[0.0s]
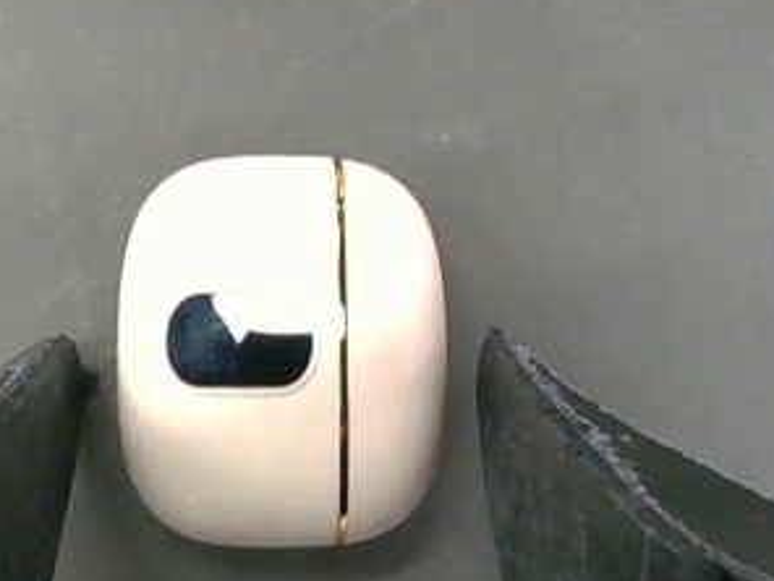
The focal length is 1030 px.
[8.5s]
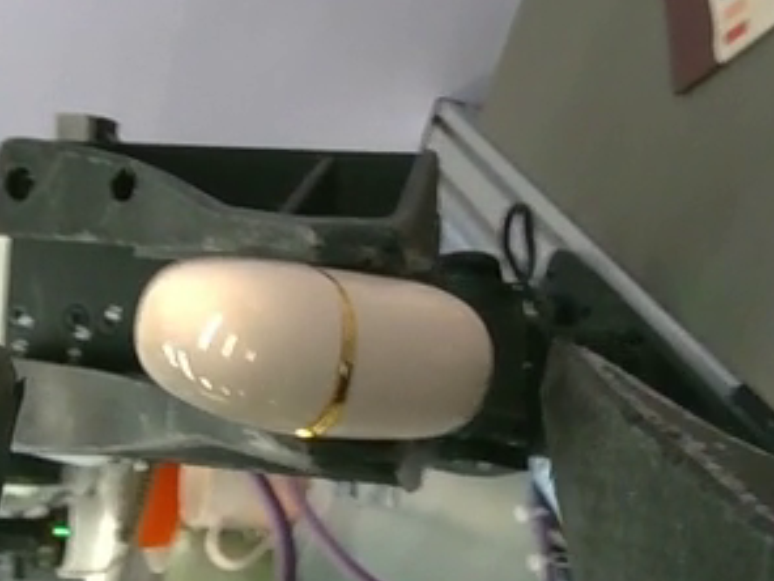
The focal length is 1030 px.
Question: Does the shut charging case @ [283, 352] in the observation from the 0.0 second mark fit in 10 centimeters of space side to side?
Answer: yes

